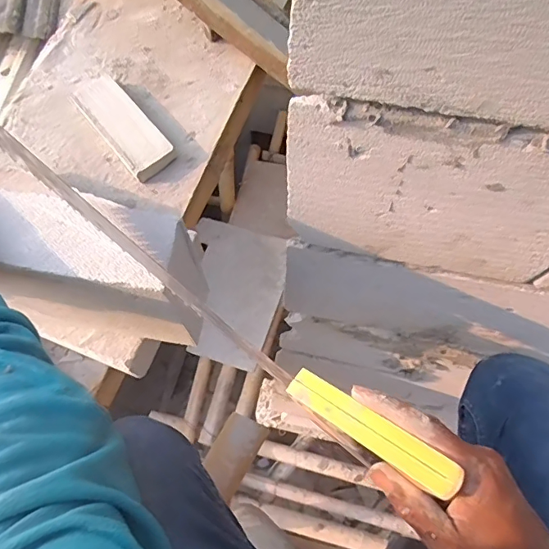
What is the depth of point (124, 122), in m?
0.756
